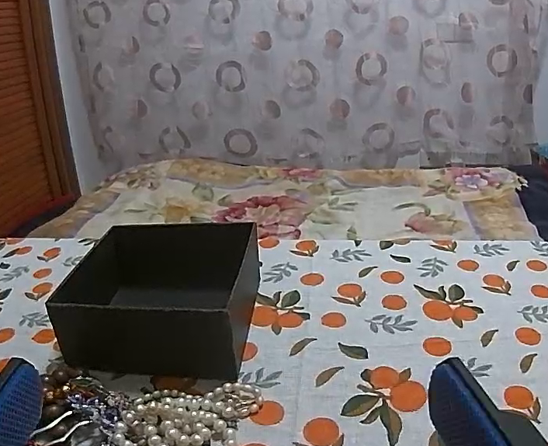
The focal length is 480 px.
Guess how far pixel <169, 242> is from the lens. 40 centimetres
So how much further back is pixel <452, 97> than pixel <1, 327>, then? 167 centimetres
Looking at this photo, what's the depth of pixel <5, 168>? 116 centimetres
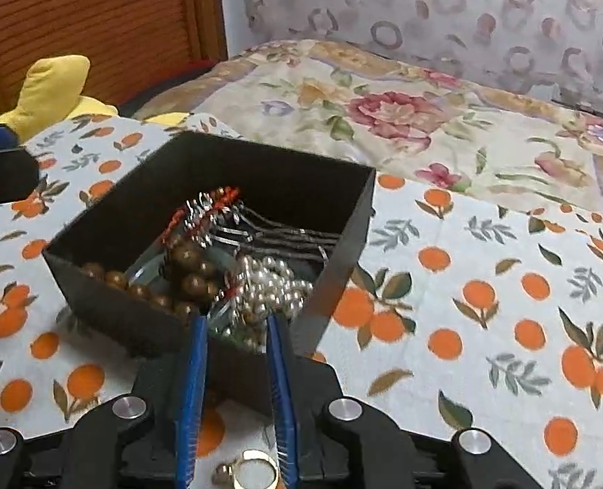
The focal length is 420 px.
Guess how far pixel <102, 287> is from the lens. 17 centimetres
So how much further back is pixel <562, 259> than pixel <239, 299>, then? 5 centimetres
Looking at this photo, what's the depth of pixel <496, 248>? 26 centimetres
